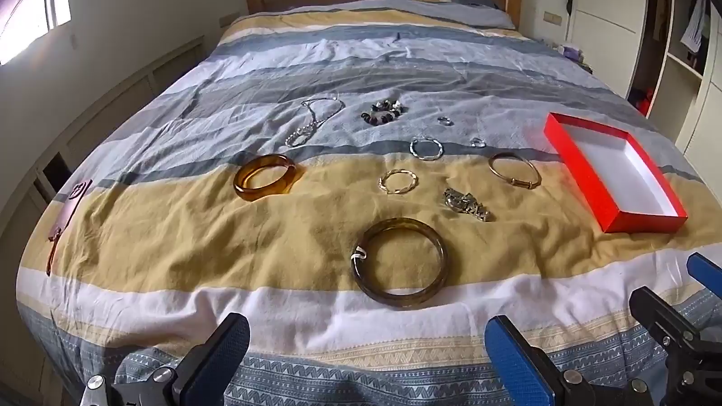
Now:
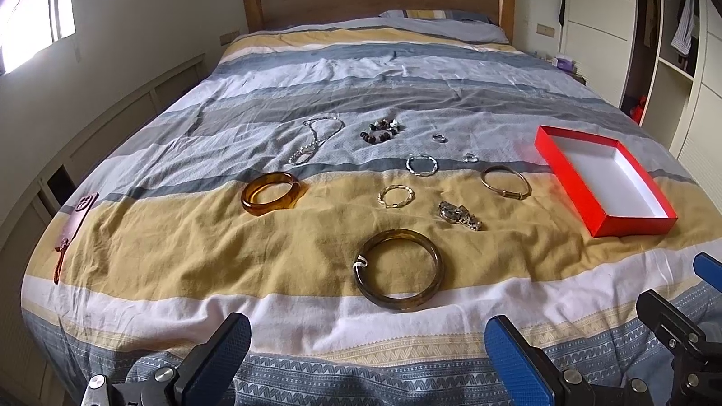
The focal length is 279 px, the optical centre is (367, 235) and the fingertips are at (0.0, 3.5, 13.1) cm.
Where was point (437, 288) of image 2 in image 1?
[441, 284]
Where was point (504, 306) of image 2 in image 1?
[513, 305]
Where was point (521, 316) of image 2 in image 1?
[530, 316]
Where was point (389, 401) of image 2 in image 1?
out of view
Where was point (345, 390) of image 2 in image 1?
[341, 396]
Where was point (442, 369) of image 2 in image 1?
[446, 375]
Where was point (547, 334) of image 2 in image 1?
[557, 337]
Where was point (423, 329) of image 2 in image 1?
[426, 329]
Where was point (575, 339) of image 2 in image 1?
[584, 343]
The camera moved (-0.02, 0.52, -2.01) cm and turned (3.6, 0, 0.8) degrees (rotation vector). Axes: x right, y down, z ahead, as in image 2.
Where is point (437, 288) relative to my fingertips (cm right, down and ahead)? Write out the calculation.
In image 1: (441, 284)
Lens distortion: small
Without the rotation = (441, 284) rotated by (-3.6, 0, -0.8) degrees = (443, 301)
Disparity in y = 301 − 288 = 13 px
Pixels from centre = 301 − 235 = 66 px
Depth = (focal length × move down − pixels from centre × move ahead) / disparity = (279 × 0.52 − 66 × (-2.01)) / 13 = (145.08 − (-132.66)) / 13 = 277.74 / 13 = 21.4 cm
Right of the camera ≈ 5.6 cm
Down from the camera ≈ 4.2 cm
Offset = (right, down, depth) − fingertips = (5.6, 4.2, 21.4) − (0.0, 3.5, 13.1) = (5.6, 0.7, 8.3) cm
Between the fingers? no
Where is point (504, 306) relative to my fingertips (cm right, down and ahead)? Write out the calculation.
In image 1: (513, 305)
Lens distortion: significant, but it mostly cancels in the depth
Without the rotation = (513, 305) rotated by (-3.6, 0, -0.8) degrees = (517, 322)
Disparity in y = 322 − 306 = 16 px
Pixels from centre = 322 − 235 = 87 px
Depth = (focal length × move down − pixels from centre × move ahead) / disparity = (279 × 0.52 − 87 × (-2.01)) / 16 = (145.08 − (-174.87)) / 16 = 319.95 / 16 = 20.0 cm
Right of the camera ≈ 11.1 cm
Down from the camera ≈ 5.7 cm
Offset = (right, down, depth) − fingertips = (11.1, 5.7, 20.0) − (0.0, 3.5, 13.1) = (11.1, 2.2, 6.9) cm
Between the fingers? no
